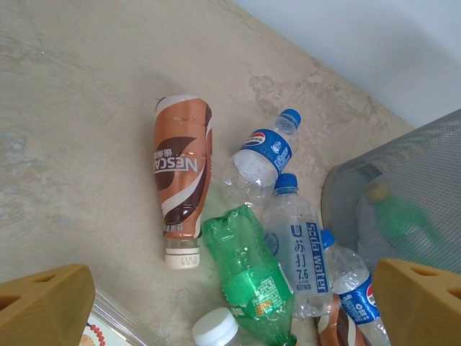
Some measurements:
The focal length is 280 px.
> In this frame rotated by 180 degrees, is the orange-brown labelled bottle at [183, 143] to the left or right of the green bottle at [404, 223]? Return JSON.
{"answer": "right"}
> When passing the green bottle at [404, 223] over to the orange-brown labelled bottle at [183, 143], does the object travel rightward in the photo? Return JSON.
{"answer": "no"}
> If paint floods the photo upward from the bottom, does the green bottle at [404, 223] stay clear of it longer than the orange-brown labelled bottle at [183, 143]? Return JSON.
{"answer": "no"}
